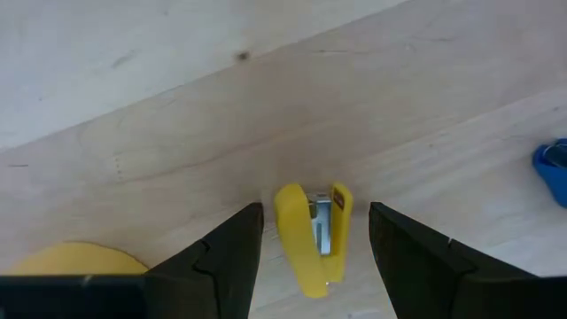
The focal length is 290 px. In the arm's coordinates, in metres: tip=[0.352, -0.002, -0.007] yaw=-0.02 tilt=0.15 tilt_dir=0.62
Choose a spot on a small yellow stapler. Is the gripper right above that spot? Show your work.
Small yellow stapler: at (312, 239)
Going straight down, the gripper lands at: (312, 212)
Offset right in the picture ≈ -0.003 m
Offset up in the picture ≈ -0.003 m
Picture right, in the arm's axes = (cos(yaw), sin(yaw)) = (cos(-0.02), sin(-0.02)) = (1.000, -0.020)
Picture up, in the arm's axes = (-sin(yaw), cos(yaw)) = (0.020, 1.000)
Move = offset right × picture right + offset up × picture up = -0.003 × (1.000, -0.020) + (-0.003) × (0.020, 1.000) = (-0.003, -0.003) m
Target = tip + move = (0.352, -0.002) + (-0.003, -0.003) = (0.349, -0.005) m
Distance to move = √((-0.003)² + (-0.003)²) = 0.004 m
Lined up (within 0.02 m)? 0.004 < 0.02, so yes
